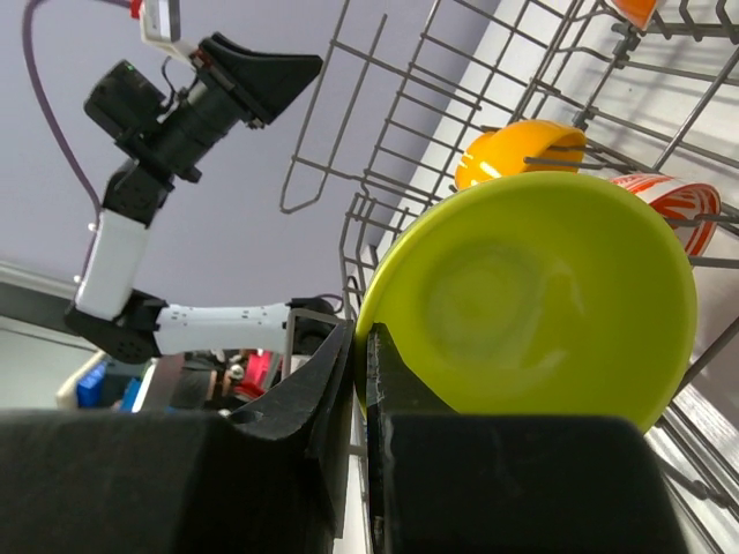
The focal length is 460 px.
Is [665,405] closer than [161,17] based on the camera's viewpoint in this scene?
Yes

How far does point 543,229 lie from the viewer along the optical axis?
160 mm

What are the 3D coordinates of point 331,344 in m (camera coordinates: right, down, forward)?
(-0.012, 0.018, 0.119)

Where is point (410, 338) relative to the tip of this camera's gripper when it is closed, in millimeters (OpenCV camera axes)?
(18, 6, 25)

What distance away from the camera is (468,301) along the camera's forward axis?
17.9cm

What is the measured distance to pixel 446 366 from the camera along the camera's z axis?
181 millimetres

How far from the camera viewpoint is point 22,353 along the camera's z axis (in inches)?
103.37

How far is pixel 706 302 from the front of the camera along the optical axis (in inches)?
10.39

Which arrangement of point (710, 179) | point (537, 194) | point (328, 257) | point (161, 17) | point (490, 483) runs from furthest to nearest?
point (328, 257), point (161, 17), point (710, 179), point (537, 194), point (490, 483)

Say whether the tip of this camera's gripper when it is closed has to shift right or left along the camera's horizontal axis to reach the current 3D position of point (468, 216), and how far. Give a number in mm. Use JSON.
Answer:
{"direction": "right", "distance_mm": 36}

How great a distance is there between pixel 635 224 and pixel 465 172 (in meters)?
0.204

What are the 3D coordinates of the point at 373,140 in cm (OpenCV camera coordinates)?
(-1.0, -25.6, 86.4)

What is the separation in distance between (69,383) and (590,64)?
2663 mm

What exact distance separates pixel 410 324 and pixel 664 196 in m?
0.119

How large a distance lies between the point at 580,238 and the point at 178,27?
0.458 meters

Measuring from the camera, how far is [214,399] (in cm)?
118.9

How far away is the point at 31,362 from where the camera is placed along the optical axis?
2621mm

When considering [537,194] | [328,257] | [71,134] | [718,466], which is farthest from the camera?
[328,257]

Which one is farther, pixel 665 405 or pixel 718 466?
pixel 718 466

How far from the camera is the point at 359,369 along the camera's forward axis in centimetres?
12.7

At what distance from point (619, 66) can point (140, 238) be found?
1.763ft

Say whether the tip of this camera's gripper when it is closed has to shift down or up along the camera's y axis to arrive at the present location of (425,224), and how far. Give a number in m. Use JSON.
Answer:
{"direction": "up", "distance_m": 0.033}

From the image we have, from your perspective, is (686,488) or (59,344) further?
(59,344)

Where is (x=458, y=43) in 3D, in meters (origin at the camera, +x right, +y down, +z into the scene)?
(0.140, -0.404, 0.788)

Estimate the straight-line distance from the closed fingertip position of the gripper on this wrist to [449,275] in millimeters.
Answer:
45

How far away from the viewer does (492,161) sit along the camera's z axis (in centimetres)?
30.7
